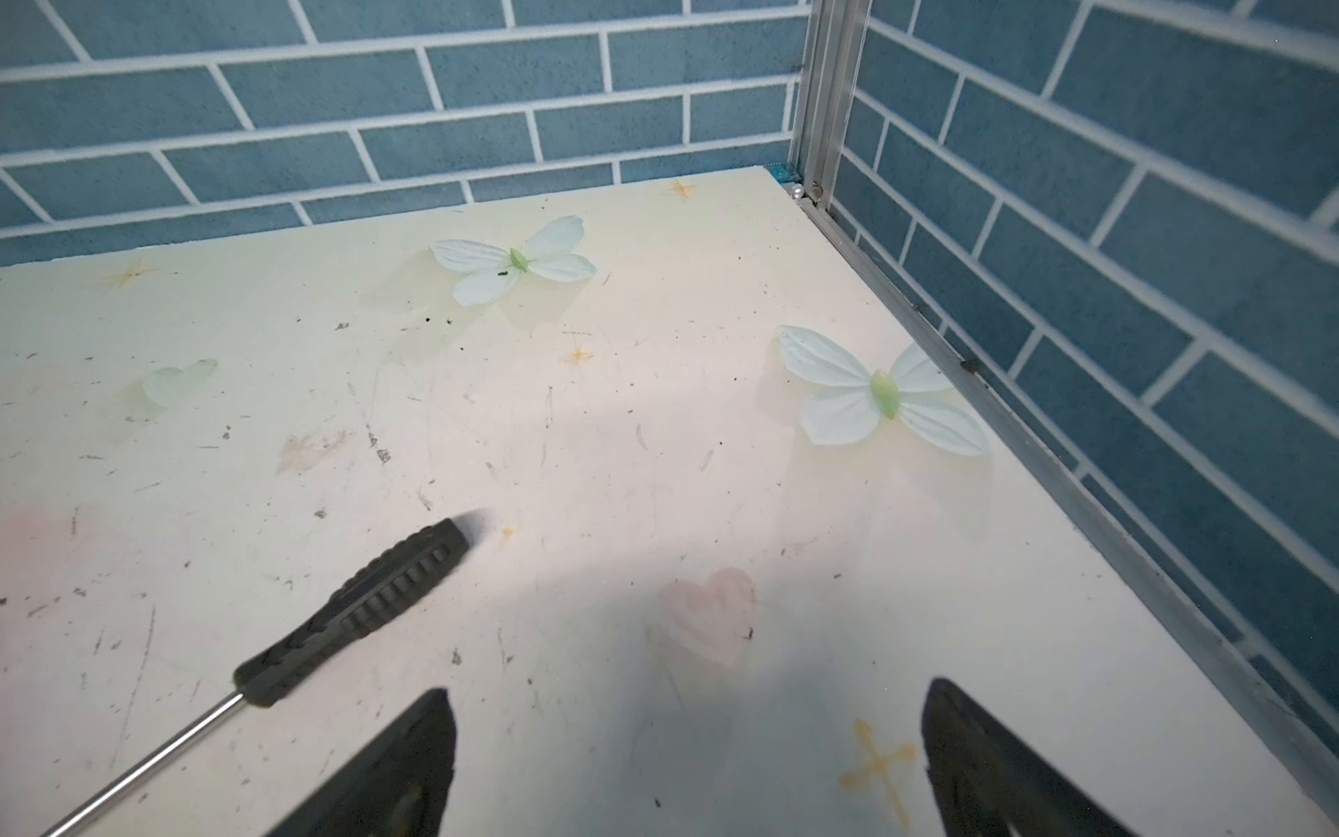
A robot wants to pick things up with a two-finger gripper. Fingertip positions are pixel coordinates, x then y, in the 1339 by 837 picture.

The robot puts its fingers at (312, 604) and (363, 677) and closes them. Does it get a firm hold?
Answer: Yes

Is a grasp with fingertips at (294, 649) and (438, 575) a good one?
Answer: No

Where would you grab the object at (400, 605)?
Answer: [[345, 573], [398, 651]]

